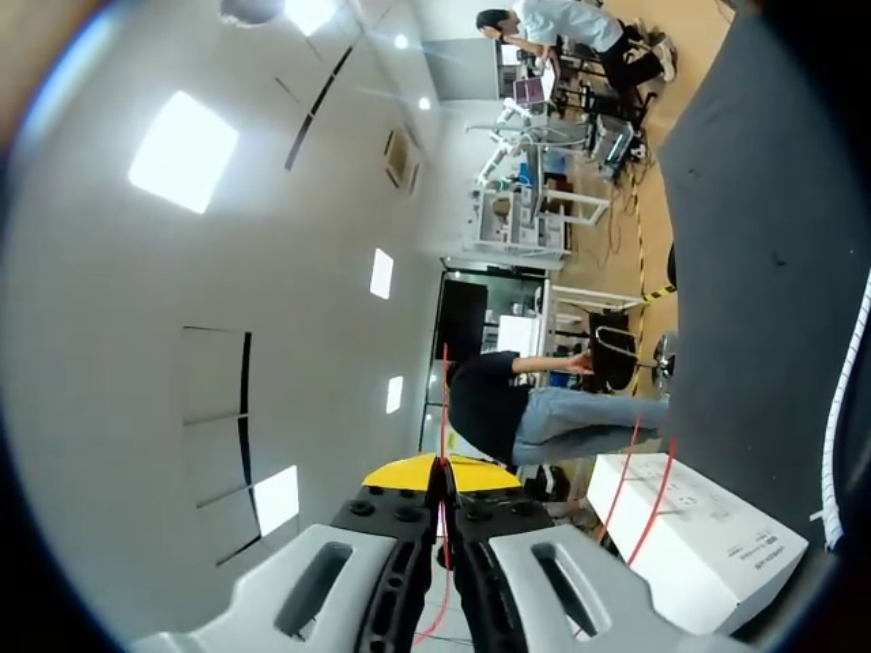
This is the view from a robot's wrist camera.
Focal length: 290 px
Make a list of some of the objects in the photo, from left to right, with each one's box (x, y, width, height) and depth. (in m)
black monitor: [436, 280, 51, 82]; 2.178 m
white desk: [533, 147, 78, 80]; 2.334 m
black office chair: [588, 313, 48, 79]; 1.183 m

